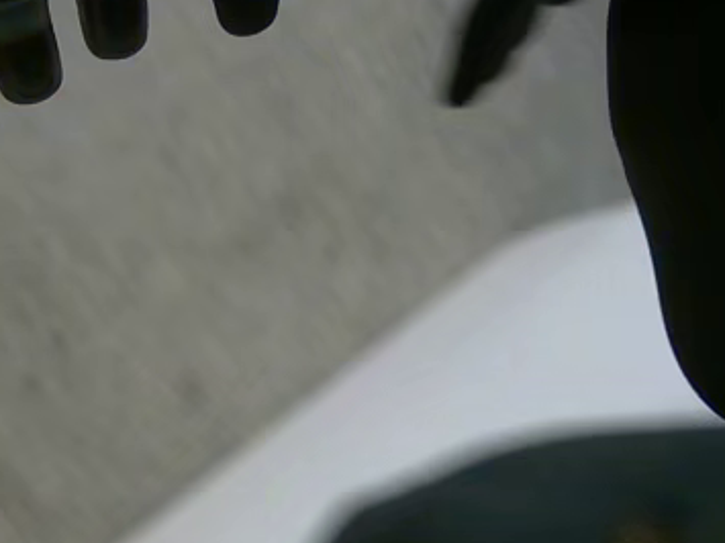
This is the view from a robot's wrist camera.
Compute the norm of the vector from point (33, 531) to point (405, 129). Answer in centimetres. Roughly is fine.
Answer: 55
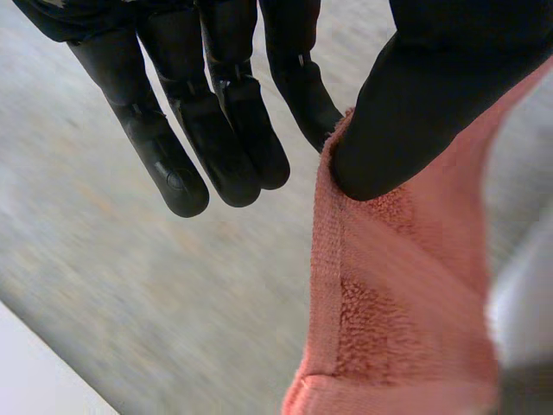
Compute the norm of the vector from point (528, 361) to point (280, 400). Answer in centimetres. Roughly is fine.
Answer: 33
